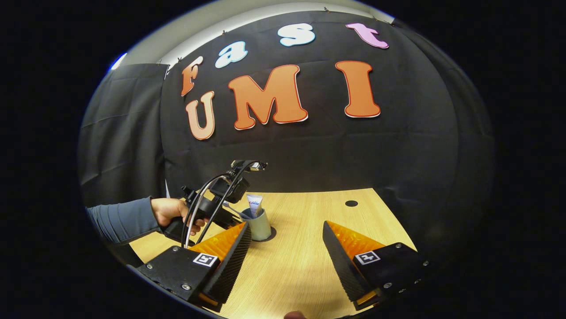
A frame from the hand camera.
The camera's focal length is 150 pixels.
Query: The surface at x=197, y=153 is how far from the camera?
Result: 77.7 centimetres
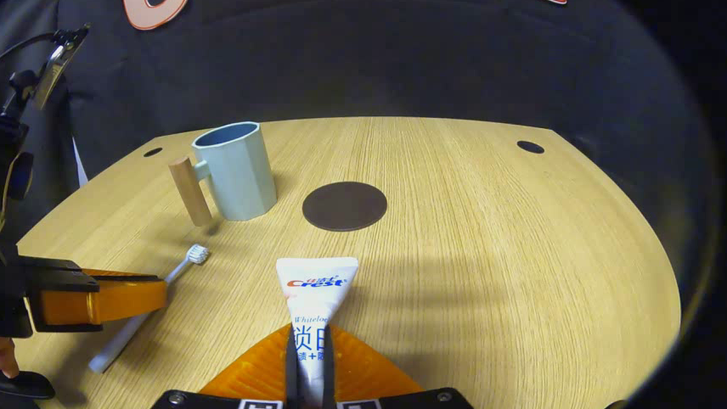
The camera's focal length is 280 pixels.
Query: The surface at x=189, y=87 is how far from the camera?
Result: 50.6 centimetres
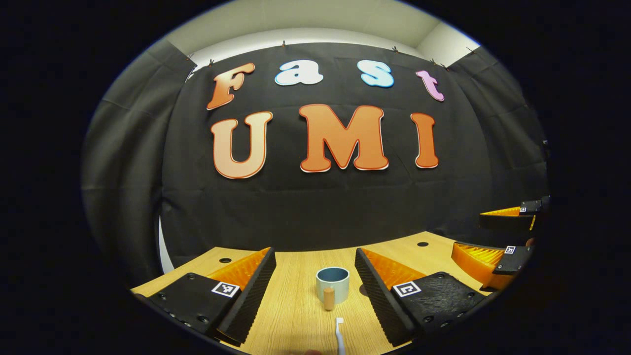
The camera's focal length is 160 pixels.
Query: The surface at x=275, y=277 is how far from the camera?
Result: 39.7 centimetres
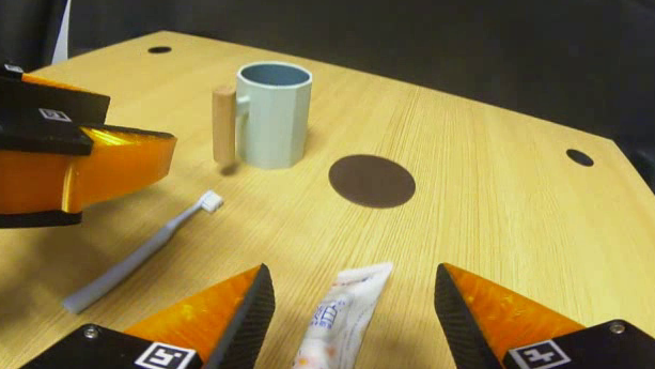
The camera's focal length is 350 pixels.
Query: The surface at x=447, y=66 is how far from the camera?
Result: 53.2 centimetres
